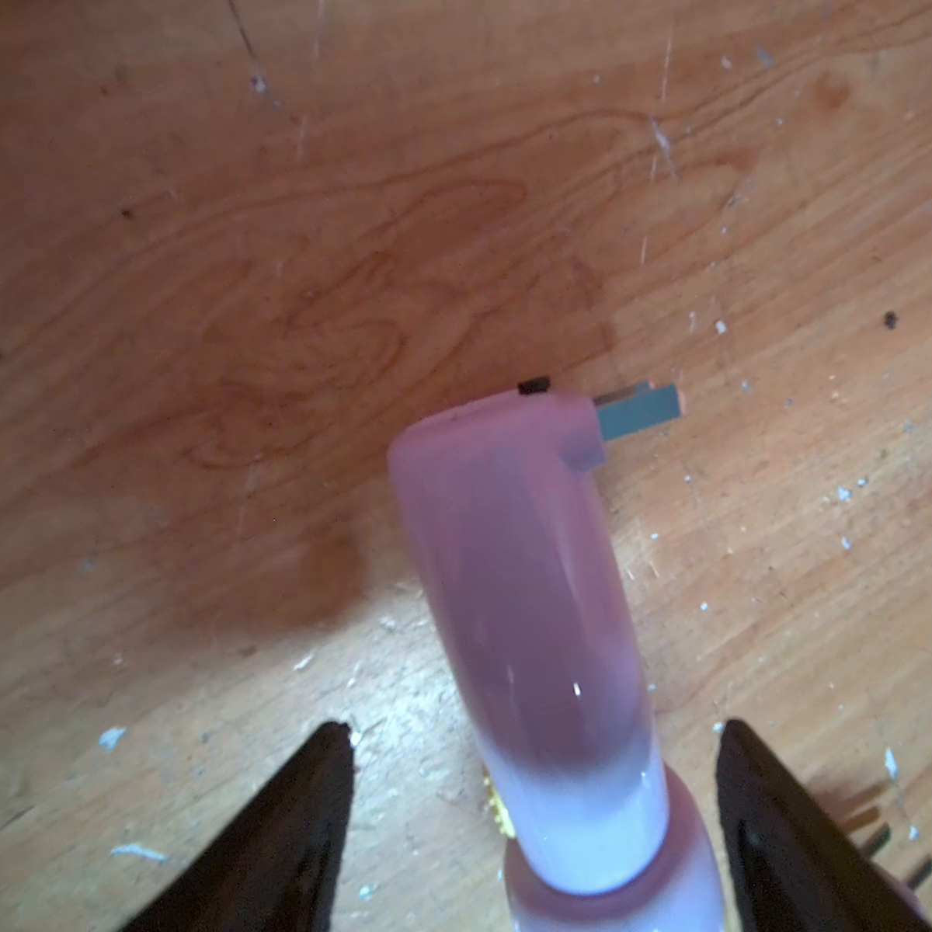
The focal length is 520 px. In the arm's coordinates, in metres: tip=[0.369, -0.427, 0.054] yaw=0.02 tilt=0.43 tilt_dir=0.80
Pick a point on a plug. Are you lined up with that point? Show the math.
Plug: pixel (639, 412)
Spot straight below the gripper: (530, 745)
Error right in the picture ≈ 0.036 m
Error up in the picture ≈ 0.053 m
Picture right, in the arm's axes = (cos(yaw), sin(yaw)) = (cos(0.02), sin(0.02)) = (1.000, 0.020)
Picture up, in the arm's axes = (-sin(yaw), cos(yaw)) = (-0.020, 1.000)
Move = error right × picture right + error up × picture up = 0.036 × (1.000, 0.020) + 0.053 × (-0.020, 1.000) = (0.035, 0.054) m
New position = tip + move = (0.369, -0.427) + (0.035, 0.054) = (0.404, -0.373) m
Distance to move = √(0.035² + 0.054²) = 0.064 m
Lined up (within 0.02 m)? 0.064 ≥ 0.02, so no
